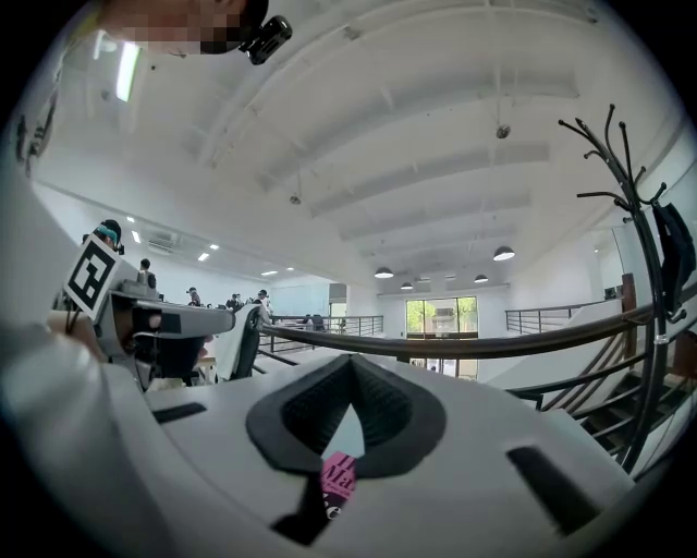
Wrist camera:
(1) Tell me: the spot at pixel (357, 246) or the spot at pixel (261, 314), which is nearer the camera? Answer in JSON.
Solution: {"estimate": "spot at pixel (261, 314)"}
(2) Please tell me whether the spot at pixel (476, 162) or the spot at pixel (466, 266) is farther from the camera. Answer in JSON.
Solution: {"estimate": "spot at pixel (466, 266)"}
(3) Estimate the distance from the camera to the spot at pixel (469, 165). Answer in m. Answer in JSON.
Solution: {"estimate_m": 2.31}
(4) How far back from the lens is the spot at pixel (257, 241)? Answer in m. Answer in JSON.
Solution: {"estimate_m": 3.04}
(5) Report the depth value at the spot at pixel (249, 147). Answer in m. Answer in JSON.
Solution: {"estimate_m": 2.07}
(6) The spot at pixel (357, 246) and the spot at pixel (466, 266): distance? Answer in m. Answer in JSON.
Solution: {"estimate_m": 4.18}
